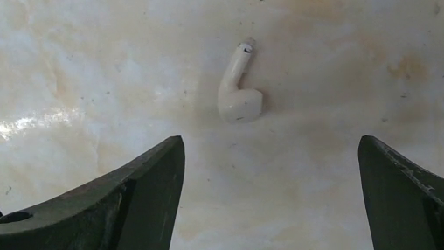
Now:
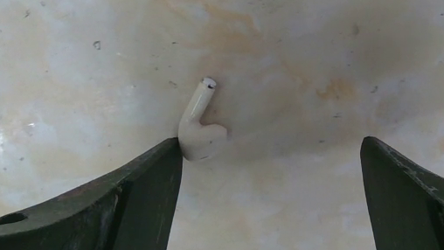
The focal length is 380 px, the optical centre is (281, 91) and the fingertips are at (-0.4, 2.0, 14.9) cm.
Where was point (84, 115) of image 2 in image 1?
[168, 59]
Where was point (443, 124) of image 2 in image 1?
out of view
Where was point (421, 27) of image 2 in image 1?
out of view
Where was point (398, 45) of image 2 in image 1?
out of view
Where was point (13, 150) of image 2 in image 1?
[103, 83]
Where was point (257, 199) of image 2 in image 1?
[312, 170]
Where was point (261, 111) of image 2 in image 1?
[330, 80]
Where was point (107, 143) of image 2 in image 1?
[182, 90]
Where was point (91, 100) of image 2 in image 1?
[177, 45]
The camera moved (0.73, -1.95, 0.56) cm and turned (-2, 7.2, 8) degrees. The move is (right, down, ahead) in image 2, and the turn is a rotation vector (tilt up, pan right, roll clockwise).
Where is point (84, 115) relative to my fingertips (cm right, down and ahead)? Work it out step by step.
Match in image 1: (168, 59)
Lens distortion: small
Corrected for the turn = (168, 59) rotated by (2, -7.2, -8) degrees = (109, 64)
Parallax in y = 64 − 115 = -51 px
Pixels from centre = 64 − 91 = -27 px
Depth = (focal length × move down − pixels from centre × move ahead) ÷ parallax = (380 × (-1.95) − (-27) × 0.56) ÷ (-51) = (-741 − (-15.12)) ÷ (-51) = -725.88 ÷ (-51) = 14.2 cm
Right of the camera = (x − centre x) × depth ÷ focal length = (84 − 281) × 14.2 ÷ 380 = -7.4 cm
Down from the camera = (y − centre y) × depth ÷ focal length = (115 − 91) × 14.2 ÷ 380 = 0.9 cm
From the fingertips = (right, down, depth) − fingertips = (-7.4, 0.9, 14.2) − (-0.4, 2.0, 14.9) = (-7.0, -1.1, -0.7) cm
Between the fingers? no
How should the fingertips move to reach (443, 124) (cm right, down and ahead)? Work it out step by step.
Match in image 1: out of view, so can't triangulate
Depth by eye ≈ 16.4 cm
Right of the camera = (x − centre x) × depth ÷ focal length = (443 − 281) × 16.4 ÷ 380 = 7.0 cm
Down from the camera = (y − centre y) × depth ÷ focal length = (124 − 91) × 16.4 ÷ 380 = 1.4 cm
From the fingertips = (right, down, depth) − fingertips = (7.0, 1.4, 16.4) − (-0.4, 2.0, 14.9) = (7.4, -0.6, 1.5) cm
Between the fingers? no
